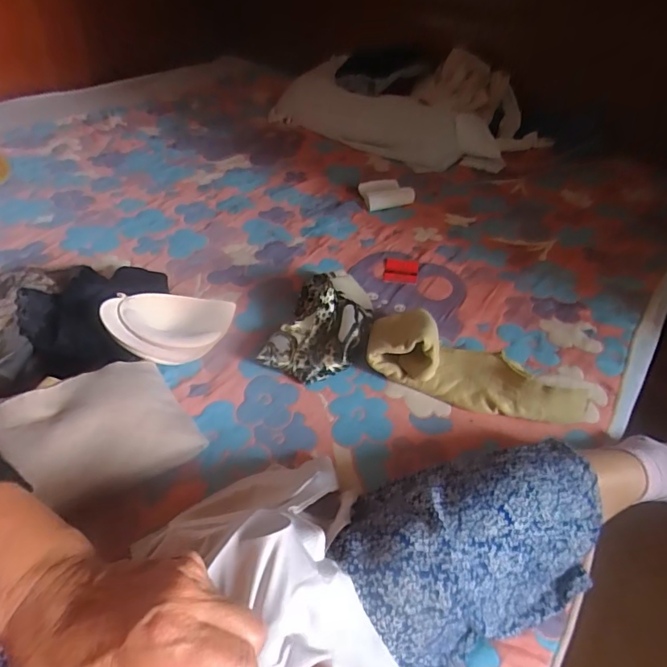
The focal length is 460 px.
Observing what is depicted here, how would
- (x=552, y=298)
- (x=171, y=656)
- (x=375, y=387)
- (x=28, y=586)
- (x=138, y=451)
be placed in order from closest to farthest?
(x=171, y=656), (x=28, y=586), (x=138, y=451), (x=375, y=387), (x=552, y=298)

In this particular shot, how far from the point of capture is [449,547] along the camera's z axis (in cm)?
36.7

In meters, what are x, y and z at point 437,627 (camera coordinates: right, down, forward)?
(0.077, 0.218, 0.340)

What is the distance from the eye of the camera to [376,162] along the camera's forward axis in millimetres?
1200

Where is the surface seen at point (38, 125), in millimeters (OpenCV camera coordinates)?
(-864, -609, 1345)

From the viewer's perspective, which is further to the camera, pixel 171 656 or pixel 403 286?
pixel 403 286

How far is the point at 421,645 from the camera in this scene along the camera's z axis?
339mm

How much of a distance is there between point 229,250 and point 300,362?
353mm

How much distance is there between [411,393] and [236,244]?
47.6 cm

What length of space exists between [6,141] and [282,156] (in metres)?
0.773

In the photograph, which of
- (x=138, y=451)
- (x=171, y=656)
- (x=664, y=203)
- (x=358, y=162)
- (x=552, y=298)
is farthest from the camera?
(x=358, y=162)

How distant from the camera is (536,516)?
419 mm

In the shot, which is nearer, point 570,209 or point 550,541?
point 550,541

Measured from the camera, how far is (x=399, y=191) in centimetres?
104.0

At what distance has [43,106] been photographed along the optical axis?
1.415 meters

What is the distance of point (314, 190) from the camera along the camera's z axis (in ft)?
3.617

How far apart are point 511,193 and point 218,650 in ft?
3.616

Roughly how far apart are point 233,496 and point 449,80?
4.099 ft

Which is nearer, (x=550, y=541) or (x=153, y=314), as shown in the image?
(x=550, y=541)

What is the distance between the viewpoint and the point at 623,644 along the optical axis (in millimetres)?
831

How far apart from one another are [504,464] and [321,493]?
0.619 ft

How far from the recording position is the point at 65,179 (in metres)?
1.073

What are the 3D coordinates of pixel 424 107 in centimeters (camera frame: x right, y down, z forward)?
(24.1, -59.5, 121.0)
